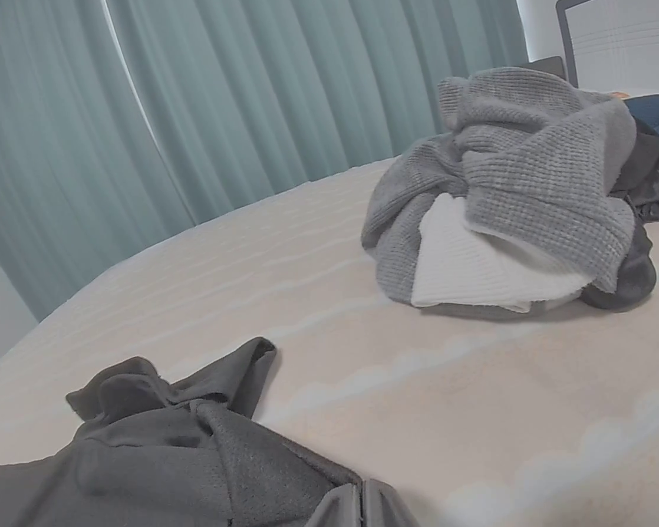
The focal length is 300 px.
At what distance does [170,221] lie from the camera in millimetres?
1455

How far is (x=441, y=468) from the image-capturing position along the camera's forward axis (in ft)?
0.293

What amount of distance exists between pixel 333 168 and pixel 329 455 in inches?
52.55

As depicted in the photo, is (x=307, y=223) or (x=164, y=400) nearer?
(x=164, y=400)

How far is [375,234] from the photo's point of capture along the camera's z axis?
281 mm

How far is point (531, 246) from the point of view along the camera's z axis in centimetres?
13.0

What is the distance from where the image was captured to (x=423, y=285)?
0.566ft

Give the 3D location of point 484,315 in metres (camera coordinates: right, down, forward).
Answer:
(0.088, 0.027, 0.159)

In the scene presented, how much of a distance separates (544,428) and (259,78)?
1.462 meters

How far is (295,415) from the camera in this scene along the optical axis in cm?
13.9

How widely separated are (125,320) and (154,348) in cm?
18.1

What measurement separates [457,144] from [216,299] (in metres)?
0.277

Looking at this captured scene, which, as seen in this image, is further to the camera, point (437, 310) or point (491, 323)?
point (437, 310)

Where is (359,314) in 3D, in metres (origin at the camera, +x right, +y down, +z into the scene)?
(0.020, 0.034, 0.204)

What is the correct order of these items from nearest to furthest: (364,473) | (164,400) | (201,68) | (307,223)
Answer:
1. (364,473)
2. (164,400)
3. (307,223)
4. (201,68)

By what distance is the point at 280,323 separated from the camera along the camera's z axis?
22.8 centimetres

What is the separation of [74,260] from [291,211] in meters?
1.719

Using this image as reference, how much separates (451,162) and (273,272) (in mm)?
212

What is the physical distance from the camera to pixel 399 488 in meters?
0.088

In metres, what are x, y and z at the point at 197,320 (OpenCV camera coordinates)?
(-0.136, 0.054, 0.296)

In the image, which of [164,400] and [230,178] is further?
[230,178]

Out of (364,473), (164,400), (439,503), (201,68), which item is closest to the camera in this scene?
(439,503)

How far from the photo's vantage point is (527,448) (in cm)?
8.3
